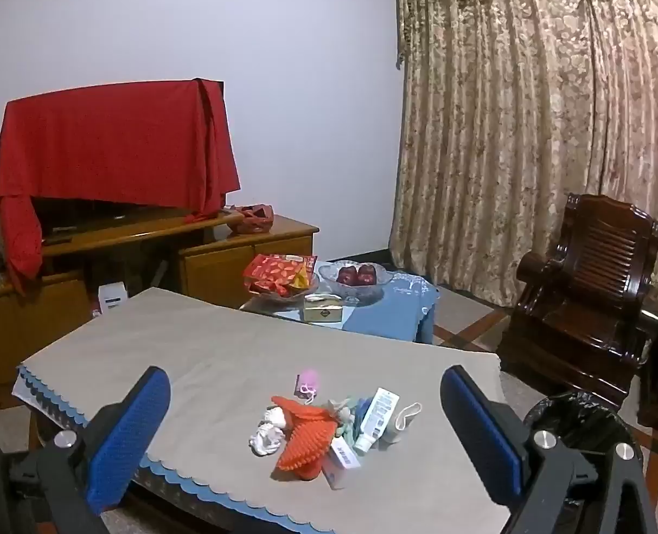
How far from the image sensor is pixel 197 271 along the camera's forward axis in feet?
5.035

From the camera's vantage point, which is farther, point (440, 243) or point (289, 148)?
point (440, 243)

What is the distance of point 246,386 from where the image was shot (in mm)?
723

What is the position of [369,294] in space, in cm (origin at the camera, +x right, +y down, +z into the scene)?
(14.3, 9.4, 116.5)

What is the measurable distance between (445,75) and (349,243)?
1.710m

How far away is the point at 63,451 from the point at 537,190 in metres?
2.608

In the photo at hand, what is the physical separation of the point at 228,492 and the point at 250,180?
190.3cm

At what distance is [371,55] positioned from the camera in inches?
93.78

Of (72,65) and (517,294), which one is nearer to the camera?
(72,65)

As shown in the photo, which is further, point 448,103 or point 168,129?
point 448,103

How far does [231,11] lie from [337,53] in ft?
2.938

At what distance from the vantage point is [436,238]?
274.4cm

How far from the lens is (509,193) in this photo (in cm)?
221.1

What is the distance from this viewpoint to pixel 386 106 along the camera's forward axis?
264.0 centimetres

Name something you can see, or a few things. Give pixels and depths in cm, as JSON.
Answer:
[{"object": "little white cup", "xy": [404, 420], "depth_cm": 55.0}, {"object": "orange paper fan", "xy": [304, 436], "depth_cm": 49.7}, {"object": "crumpled white tissue", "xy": [264, 436], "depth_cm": 54.2}, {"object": "white tube", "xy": [377, 420], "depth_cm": 56.7}, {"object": "worktop", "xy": [206, 358], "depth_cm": 81.6}, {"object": "pink wrapper", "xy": [308, 382], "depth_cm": 71.7}]

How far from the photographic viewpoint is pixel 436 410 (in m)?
0.666

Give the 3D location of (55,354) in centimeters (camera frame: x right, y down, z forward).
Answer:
(-80.7, 25.3, 71.5)

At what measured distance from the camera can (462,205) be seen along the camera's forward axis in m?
2.522
